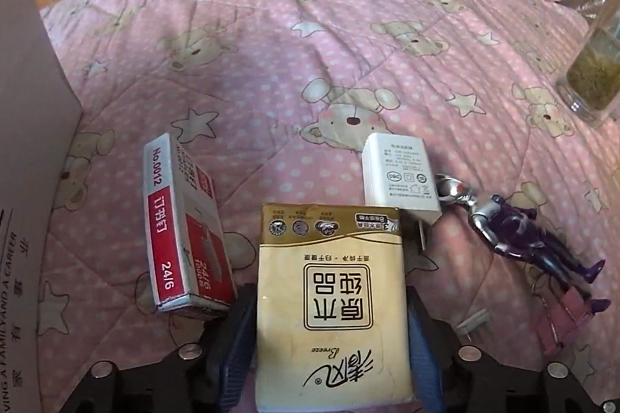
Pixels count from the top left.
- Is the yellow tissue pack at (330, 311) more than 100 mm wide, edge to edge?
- No.
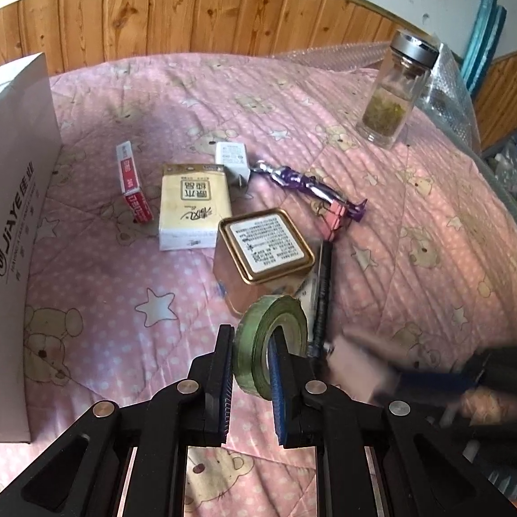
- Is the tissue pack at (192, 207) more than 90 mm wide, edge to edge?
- No.
